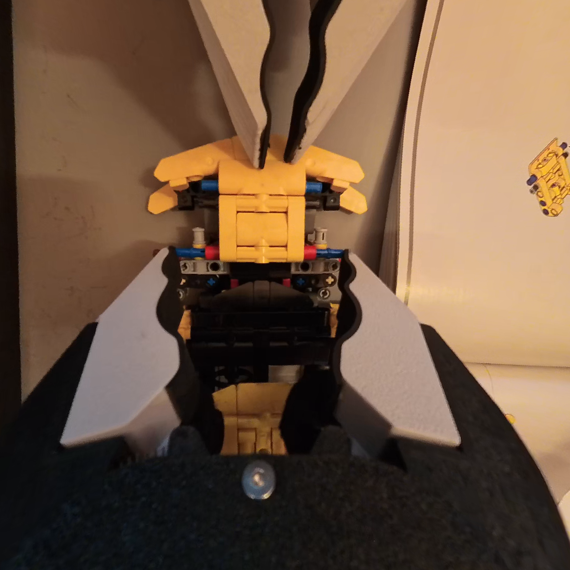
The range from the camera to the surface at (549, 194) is 17.3 cm.
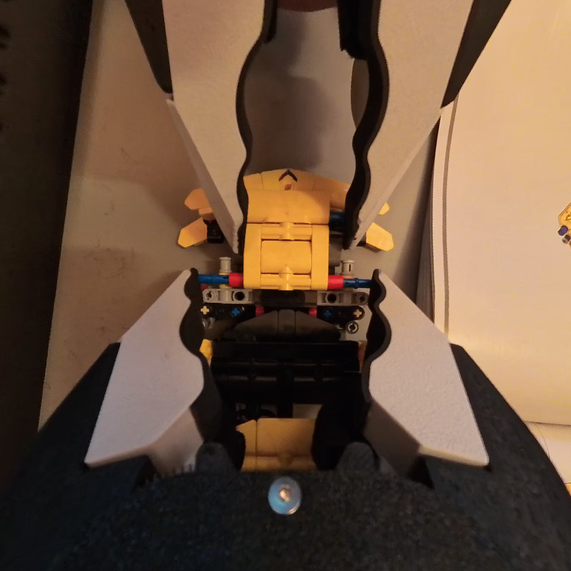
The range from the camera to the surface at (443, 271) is 15.3 cm.
